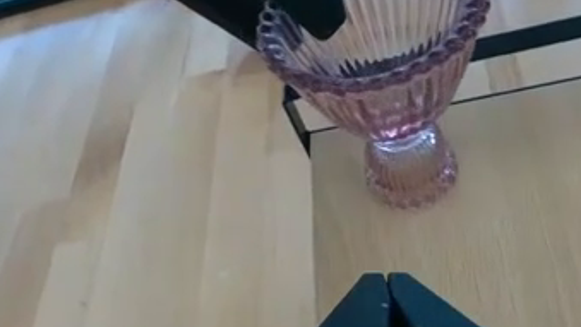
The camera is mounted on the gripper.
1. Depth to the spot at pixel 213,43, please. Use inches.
22.8 in
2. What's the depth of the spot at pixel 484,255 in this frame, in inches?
7.8 in
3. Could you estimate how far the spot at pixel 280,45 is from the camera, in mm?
172 mm
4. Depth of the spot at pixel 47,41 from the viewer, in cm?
68.3 cm
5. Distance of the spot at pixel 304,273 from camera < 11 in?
No
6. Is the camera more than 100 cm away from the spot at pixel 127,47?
No
